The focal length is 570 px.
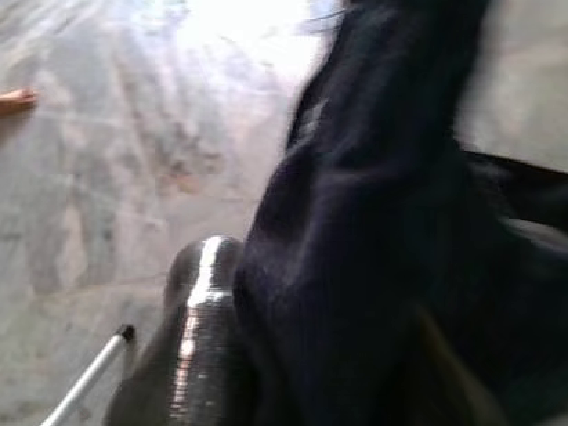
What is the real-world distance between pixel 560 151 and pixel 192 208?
2.041 feet

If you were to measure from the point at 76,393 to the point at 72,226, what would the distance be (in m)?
0.400

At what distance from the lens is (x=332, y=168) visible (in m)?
0.066

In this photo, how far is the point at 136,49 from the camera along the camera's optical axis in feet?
4.388

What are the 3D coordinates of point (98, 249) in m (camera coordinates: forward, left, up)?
(1.071, 0.362, -0.071)

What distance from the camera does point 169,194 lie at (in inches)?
42.66

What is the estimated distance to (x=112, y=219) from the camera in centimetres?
109.9

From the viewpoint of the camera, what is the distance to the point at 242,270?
6.8cm

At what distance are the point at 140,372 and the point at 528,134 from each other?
959 millimetres

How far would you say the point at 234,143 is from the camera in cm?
109.6

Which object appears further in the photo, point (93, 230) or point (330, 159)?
point (93, 230)

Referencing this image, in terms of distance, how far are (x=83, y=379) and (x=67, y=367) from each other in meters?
0.134

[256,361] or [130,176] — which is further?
[130,176]

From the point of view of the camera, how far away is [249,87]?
1.154 meters

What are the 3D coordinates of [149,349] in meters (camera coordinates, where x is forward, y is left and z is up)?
(0.064, 0.016, -0.016)

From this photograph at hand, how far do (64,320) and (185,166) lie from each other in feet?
1.226

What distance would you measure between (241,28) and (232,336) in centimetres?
126.5

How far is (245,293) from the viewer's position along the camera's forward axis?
65 mm

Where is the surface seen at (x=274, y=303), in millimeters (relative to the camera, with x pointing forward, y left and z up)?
(61, 1, -10)

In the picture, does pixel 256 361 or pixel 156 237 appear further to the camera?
pixel 156 237

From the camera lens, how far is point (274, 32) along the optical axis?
121.0 cm
